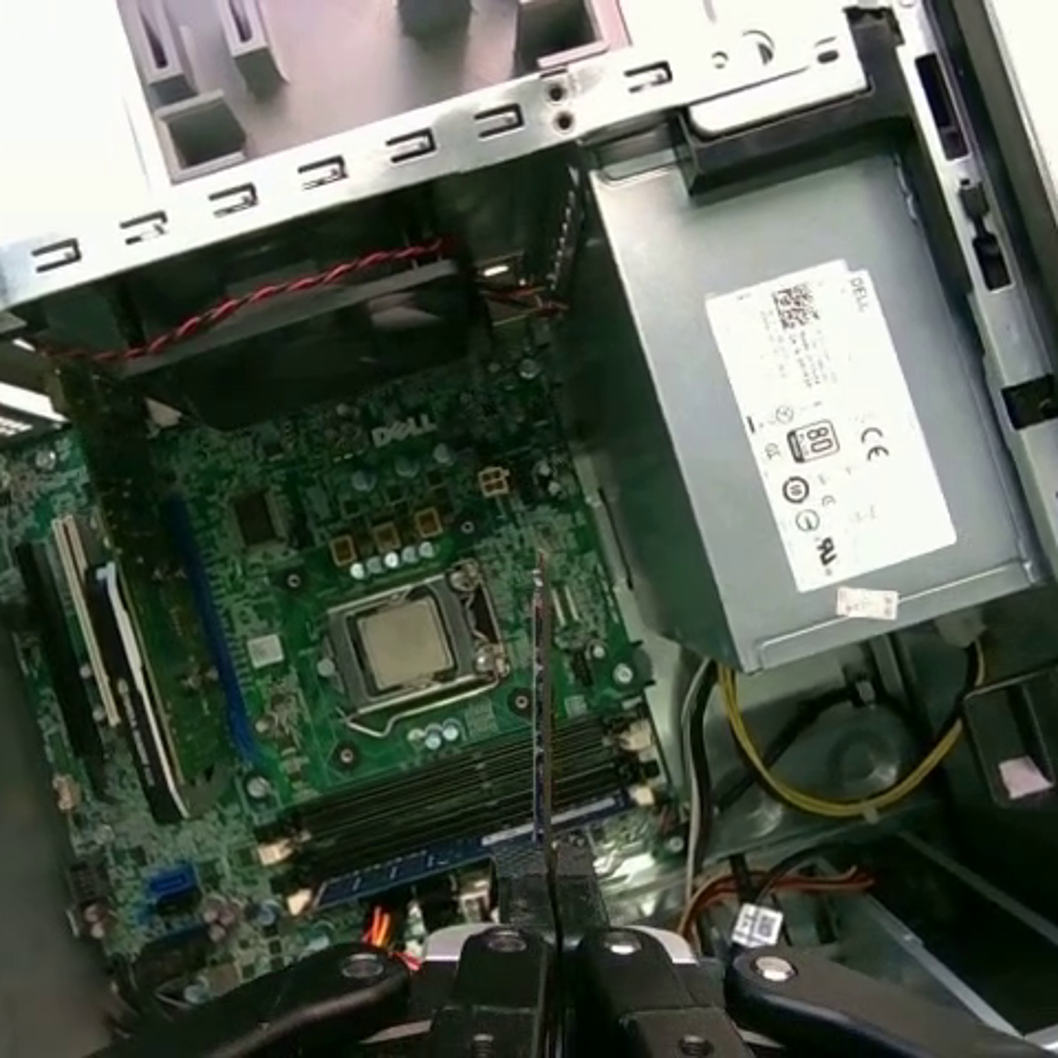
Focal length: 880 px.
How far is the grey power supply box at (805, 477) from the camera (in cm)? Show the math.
Actual span ≈ 11.8 cm
Opposite edges: (718, 195), (855, 640)
Span in the image = √((855 − 718)² + (640 − 195)²) = 466 px
Distance from the camera = focal length × actual span / span in the image = 880 × 11.8 / 466 = 22.3 cm
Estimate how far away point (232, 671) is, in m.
0.354
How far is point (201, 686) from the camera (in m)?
0.324
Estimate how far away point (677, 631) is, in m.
0.292
